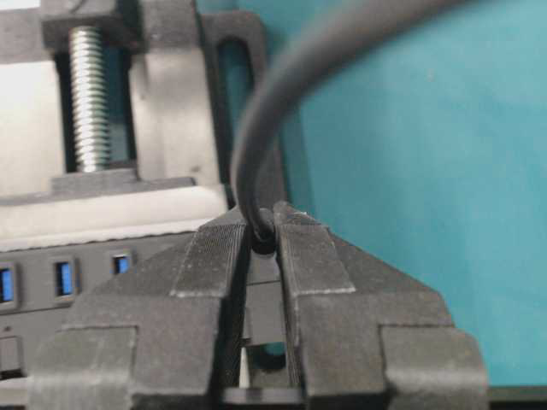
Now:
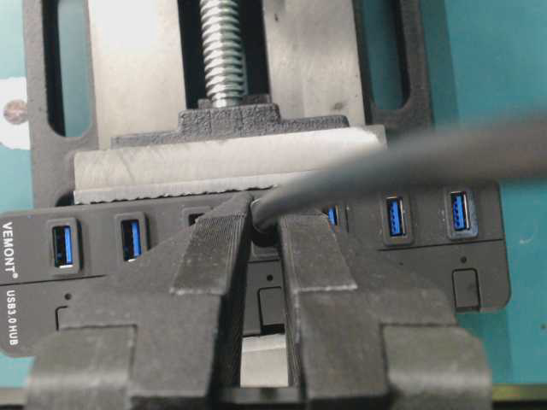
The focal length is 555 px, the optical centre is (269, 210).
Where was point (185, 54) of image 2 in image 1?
[64, 128]
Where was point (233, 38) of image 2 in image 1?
[101, 115]
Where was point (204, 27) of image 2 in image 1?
[74, 105]
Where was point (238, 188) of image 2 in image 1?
[100, 239]
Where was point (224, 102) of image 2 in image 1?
[93, 168]
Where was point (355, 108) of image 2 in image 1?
[210, 170]
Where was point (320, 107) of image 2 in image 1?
[179, 170]
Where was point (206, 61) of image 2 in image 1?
[76, 134]
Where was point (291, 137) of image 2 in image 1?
[146, 194]
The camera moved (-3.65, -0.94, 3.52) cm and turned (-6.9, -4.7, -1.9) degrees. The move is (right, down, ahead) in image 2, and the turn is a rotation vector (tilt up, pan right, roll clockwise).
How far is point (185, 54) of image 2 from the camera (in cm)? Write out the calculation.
Same point in image 1: (64, 128)
Lens distortion: small
Corrected for the turn = (64, 128) rotated by (6.9, 4.7, 1.9) degrees = (114, 55)
Parallax in x = 114 - 185 = -71 px
Pixels from centre = 114 - 269 = -155 px
Depth = (focal length × move right - pixels from centre × move ahead) / parallax = (555 × (-3.65) - (-155) × 3.52) / (-71) = (-2025.75 - (-545.6)) / (-71) = -1480.15 / (-71) = 20.8 cm
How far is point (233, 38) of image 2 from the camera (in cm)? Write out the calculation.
Same point in image 1: (101, 115)
Lens distortion: small
Corrected for the turn = (101, 115) rotated by (6.9, 4.7, 1.9) degrees = (150, 42)
Parallax in x = 150 - 233 = -83 px
Pixels from centre = 150 - 269 = -119 px
Depth = (focal length × move right - pixels from centre × move ahead) / parallax = (555 × (-3.65) - (-119) × 3.52) / (-83) = (-2025.75 - (-418.88)) / (-83) = -1606.87 / (-83) = 19.4 cm
